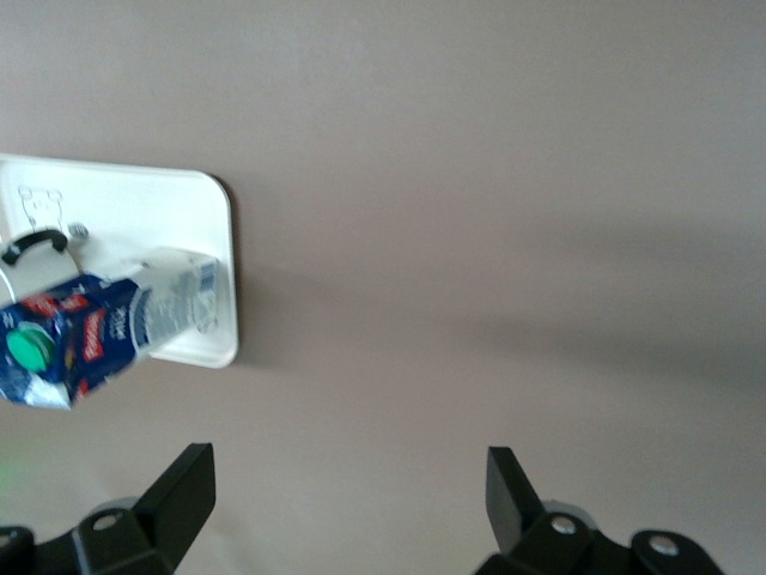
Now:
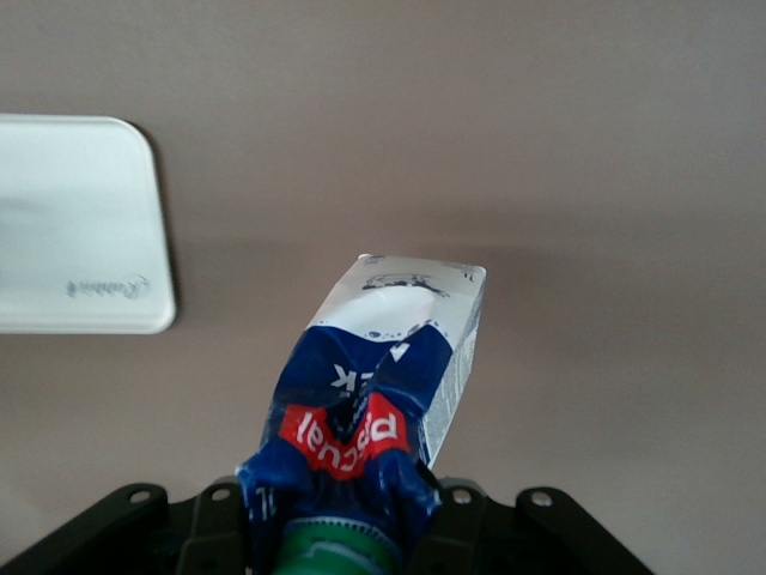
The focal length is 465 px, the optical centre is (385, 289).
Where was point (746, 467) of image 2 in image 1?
out of view
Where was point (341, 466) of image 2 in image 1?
moved
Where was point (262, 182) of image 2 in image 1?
[326, 239]
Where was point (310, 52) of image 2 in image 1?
[381, 117]
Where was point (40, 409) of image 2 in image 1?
[123, 416]
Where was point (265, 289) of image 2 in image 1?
[321, 340]
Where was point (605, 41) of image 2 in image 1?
[715, 113]
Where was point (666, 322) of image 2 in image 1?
out of view
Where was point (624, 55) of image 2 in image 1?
[740, 129]
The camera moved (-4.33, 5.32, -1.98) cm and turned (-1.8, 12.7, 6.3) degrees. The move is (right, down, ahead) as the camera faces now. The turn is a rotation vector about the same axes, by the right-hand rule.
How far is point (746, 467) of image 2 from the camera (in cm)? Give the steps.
Same point in image 1: out of view, so can't triangulate
Depth by eye ≈ 58.6 cm
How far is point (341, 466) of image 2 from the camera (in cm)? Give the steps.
Same point in image 1: it moved, so can't triangulate
Depth by eye ≈ 12.0 cm
